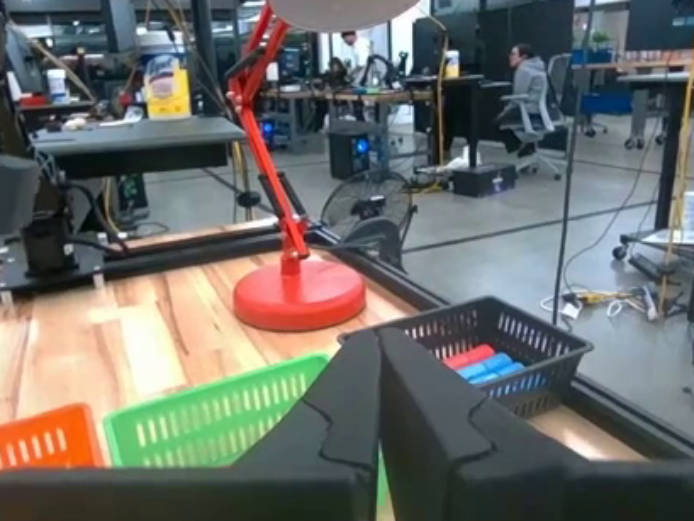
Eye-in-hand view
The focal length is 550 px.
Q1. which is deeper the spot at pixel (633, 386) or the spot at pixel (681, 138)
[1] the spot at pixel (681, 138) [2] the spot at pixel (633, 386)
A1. [1]

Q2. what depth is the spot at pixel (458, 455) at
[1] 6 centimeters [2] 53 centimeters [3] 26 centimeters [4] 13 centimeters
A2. [1]

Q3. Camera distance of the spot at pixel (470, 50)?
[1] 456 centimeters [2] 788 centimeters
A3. [1]

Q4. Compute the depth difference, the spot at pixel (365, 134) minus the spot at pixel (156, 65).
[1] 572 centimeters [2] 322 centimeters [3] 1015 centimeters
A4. [2]

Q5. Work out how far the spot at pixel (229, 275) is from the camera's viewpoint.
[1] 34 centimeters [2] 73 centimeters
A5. [2]

